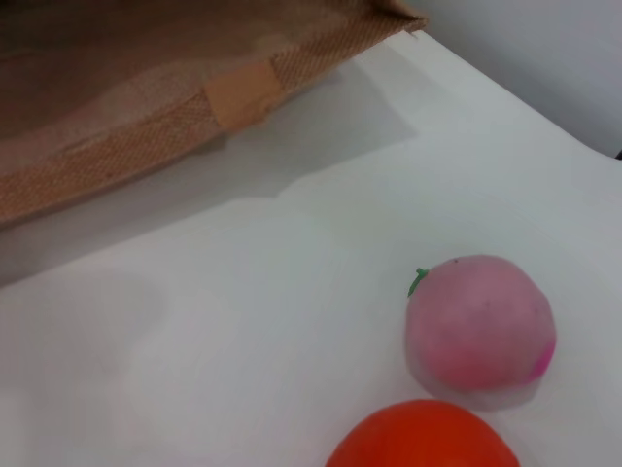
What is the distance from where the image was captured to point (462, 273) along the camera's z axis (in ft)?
0.861

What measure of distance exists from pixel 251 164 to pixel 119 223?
8.0 cm

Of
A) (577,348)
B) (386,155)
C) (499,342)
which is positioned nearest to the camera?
(499,342)

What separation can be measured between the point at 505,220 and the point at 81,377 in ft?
0.780

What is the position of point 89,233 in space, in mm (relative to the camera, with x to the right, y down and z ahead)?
(-115, 0, 298)

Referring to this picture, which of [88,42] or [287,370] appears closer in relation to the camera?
[287,370]

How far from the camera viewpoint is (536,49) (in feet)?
1.350

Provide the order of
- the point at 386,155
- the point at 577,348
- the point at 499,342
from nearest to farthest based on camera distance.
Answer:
the point at 499,342, the point at 577,348, the point at 386,155

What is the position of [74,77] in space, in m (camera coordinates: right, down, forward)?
(-0.132, -0.086, 0.323)

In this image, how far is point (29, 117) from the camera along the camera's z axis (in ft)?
0.998

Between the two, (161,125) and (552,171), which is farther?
(552,171)

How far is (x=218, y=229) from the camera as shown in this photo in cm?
31.1

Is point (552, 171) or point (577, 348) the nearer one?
point (577, 348)

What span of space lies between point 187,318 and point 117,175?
0.074 m

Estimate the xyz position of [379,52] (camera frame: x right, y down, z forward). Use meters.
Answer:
(0.043, -0.128, 0.414)

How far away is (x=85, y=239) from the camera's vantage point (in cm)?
29.6

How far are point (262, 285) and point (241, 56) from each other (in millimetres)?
126

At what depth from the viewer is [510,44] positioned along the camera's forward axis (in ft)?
1.392

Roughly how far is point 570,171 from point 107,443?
0.303m

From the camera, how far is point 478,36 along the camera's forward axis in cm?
43.9

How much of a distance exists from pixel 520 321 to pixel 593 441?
76 millimetres

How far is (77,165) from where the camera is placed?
27.7 cm

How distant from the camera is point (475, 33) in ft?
1.443
